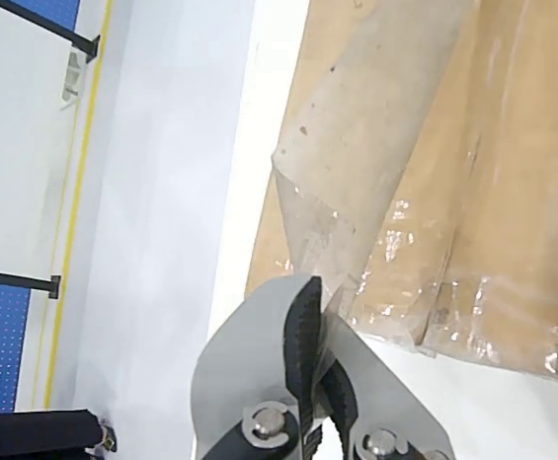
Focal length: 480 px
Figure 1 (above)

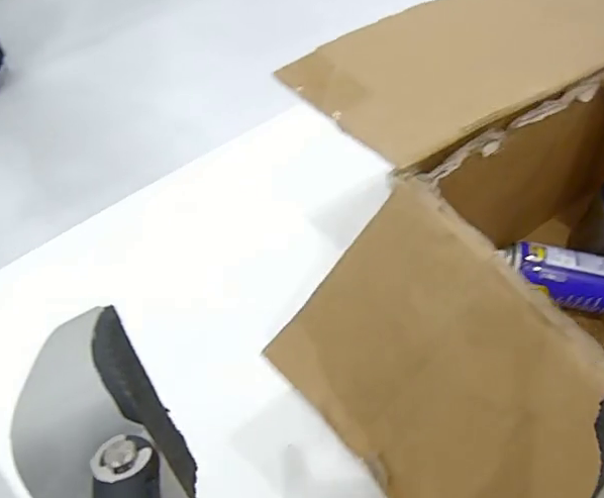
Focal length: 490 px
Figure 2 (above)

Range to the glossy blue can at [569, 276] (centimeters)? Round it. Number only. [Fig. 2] 33
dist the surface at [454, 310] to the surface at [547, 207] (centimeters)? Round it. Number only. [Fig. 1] 5
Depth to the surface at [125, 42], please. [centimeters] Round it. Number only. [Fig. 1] 282
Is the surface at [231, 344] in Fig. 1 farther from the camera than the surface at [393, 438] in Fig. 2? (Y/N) N.
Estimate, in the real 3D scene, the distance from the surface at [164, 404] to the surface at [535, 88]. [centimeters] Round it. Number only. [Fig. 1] 178
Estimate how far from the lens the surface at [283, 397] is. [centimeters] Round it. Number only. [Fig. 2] 34
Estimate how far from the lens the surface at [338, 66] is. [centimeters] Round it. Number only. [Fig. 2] 30
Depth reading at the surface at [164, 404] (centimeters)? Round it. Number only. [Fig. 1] 172
